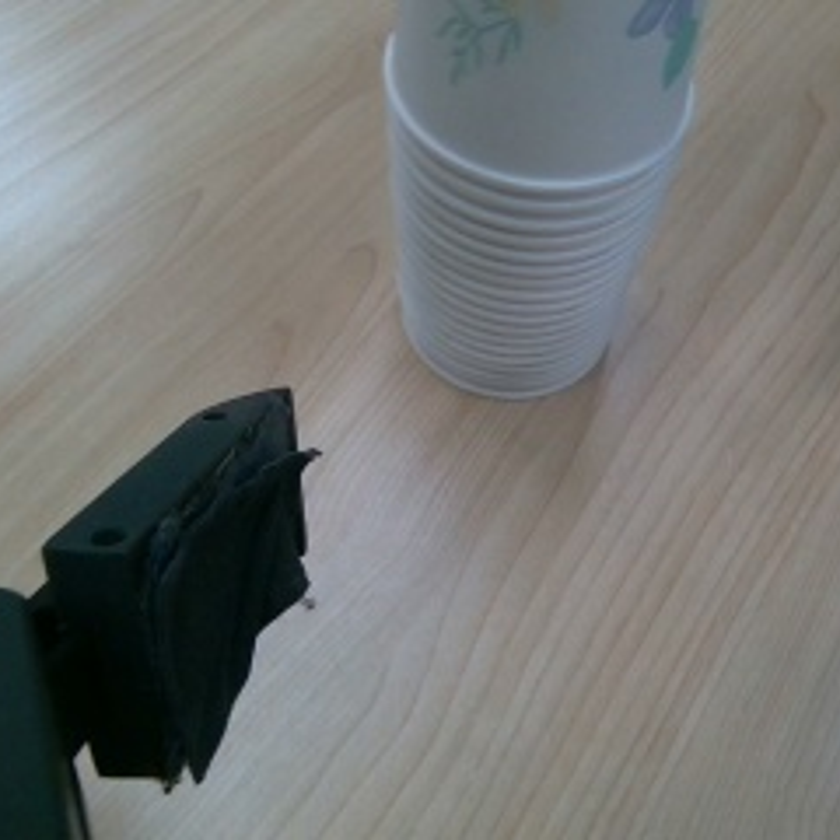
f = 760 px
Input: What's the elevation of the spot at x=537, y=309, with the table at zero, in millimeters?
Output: 48 mm
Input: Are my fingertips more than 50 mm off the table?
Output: Yes
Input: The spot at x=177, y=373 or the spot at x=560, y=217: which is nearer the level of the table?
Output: The spot at x=177, y=373
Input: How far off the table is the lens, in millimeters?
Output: 215 mm
